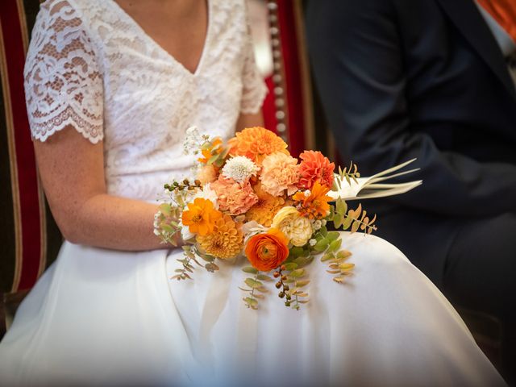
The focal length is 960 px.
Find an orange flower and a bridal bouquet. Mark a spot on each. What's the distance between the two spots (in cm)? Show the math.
Orange flower: at (256, 144), depth ≈ 155.1 cm
Bridal bouquet: at (263, 212), depth ≈ 153.4 cm
Offset across the image ≈ 11.0 cm
Depth offset = 155.1 − 153.4 = 1.7 cm
Straight-line distance = √(offset across the image² + depth offset²) = √(11.0² + 1.7²) = 11.1 cm
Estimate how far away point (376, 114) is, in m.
2.01
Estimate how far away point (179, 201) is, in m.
1.56
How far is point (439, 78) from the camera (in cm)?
201.4
